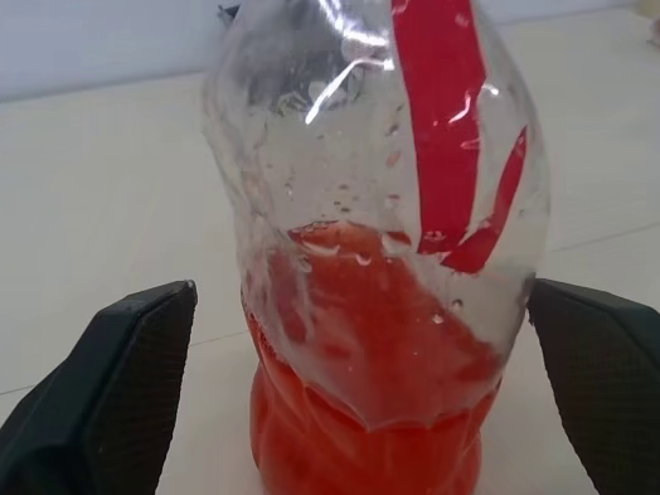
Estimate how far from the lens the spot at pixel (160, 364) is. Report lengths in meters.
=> 0.08 meters.
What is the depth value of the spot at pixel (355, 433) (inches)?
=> 4 inches.
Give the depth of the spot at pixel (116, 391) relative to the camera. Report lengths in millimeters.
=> 64 millimeters.
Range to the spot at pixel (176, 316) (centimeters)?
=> 9 centimeters.
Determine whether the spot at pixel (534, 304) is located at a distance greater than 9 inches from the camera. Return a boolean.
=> False
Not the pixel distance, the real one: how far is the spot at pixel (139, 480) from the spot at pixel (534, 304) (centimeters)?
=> 8 centimeters.
